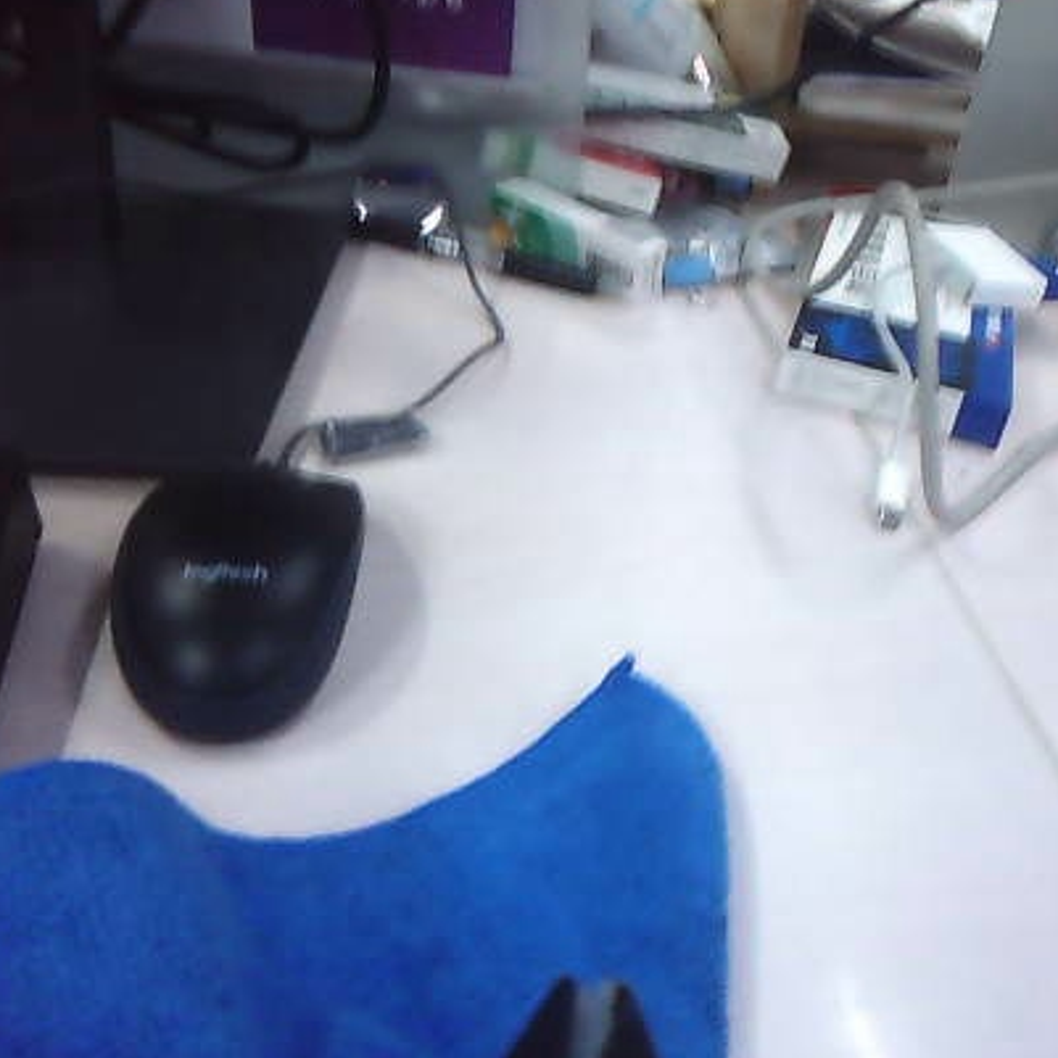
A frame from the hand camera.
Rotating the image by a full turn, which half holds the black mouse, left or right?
left
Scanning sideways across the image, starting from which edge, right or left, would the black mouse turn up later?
right
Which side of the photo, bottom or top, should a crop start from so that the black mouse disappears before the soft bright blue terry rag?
top
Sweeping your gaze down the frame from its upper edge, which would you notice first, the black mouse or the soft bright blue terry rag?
the black mouse
